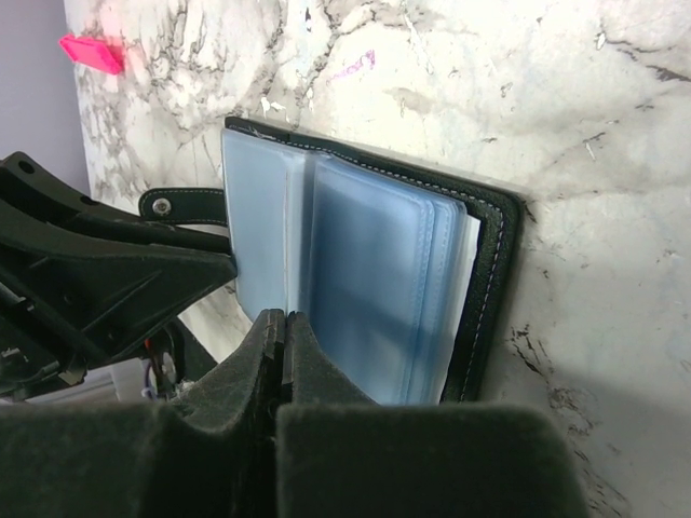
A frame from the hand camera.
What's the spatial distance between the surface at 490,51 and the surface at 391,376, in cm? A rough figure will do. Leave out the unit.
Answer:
10
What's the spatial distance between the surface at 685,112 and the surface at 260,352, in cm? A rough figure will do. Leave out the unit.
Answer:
10
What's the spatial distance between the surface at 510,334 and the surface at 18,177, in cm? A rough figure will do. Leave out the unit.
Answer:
22
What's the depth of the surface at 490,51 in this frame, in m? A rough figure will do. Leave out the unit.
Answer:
0.12
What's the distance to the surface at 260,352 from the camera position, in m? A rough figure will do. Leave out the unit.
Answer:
0.10
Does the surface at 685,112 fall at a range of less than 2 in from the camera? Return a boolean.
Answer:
False
